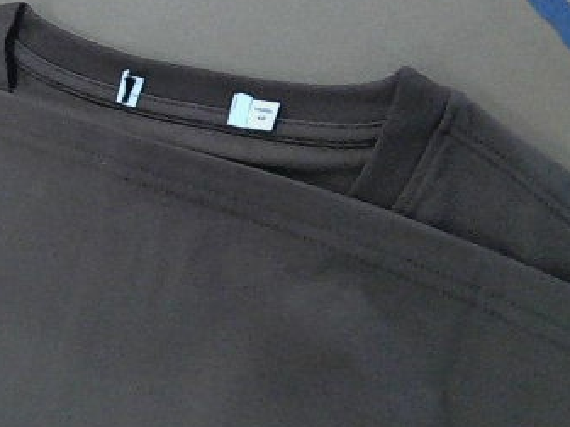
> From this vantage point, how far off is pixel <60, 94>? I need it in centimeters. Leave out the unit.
32.6
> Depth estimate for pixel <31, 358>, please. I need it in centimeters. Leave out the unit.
31.8
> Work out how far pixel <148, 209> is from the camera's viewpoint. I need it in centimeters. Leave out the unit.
30.4
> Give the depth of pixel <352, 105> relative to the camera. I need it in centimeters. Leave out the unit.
29.9
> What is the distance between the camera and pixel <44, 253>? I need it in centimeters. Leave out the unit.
31.7
